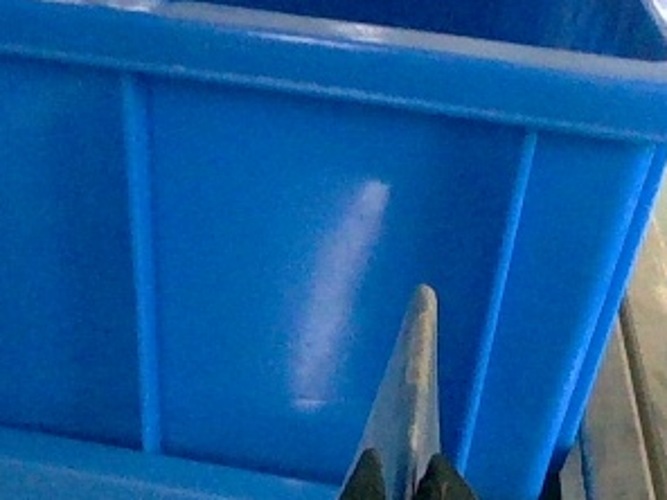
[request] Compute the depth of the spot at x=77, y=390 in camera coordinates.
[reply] That's 0.287 m.
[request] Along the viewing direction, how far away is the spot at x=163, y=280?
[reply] Its depth is about 0.258 m.
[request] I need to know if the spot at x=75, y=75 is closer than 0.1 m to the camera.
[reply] No
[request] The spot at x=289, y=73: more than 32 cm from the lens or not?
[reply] No
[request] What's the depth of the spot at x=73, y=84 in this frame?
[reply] Its depth is about 0.226 m.
